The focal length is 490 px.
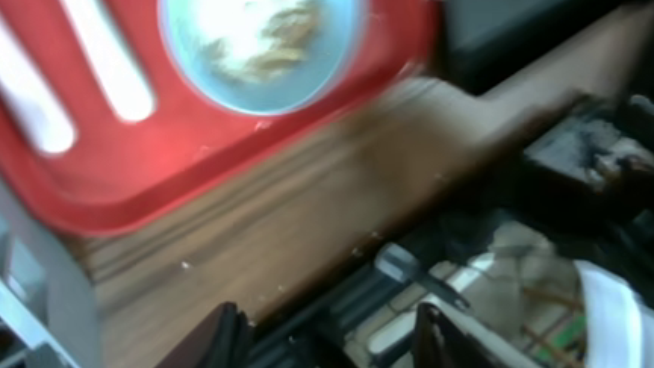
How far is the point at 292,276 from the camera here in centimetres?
41.1

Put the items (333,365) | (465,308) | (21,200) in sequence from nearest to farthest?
(21,200) → (333,365) → (465,308)

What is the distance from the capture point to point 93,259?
1.048 feet

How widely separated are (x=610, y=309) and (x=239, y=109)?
317mm

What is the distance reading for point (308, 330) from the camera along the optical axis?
0.412 m

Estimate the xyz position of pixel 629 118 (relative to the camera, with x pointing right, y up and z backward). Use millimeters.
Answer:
(154, 33, -245)

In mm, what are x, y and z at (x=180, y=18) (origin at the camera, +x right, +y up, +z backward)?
(-82, 93, -272)

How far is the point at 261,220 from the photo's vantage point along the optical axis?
37.5 cm

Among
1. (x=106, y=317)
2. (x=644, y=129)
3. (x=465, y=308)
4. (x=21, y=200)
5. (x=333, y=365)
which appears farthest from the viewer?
(x=465, y=308)

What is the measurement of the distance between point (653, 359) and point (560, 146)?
20.4 centimetres

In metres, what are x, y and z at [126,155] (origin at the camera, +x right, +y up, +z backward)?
(-0.123, 0.018, -0.301)

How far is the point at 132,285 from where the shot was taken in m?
0.340

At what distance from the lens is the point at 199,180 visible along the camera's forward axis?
321 mm

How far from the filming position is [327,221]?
40.9 cm

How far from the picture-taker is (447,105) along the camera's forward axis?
1.418ft

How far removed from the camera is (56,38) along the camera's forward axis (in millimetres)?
259

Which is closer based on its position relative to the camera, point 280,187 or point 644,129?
point 644,129

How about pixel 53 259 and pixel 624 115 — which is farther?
pixel 53 259

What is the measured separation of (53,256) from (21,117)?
79mm

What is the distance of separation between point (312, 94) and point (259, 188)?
9.7cm

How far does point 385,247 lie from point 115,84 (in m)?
0.258

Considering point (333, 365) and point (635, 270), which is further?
point (333, 365)

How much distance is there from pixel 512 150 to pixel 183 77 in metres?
0.345
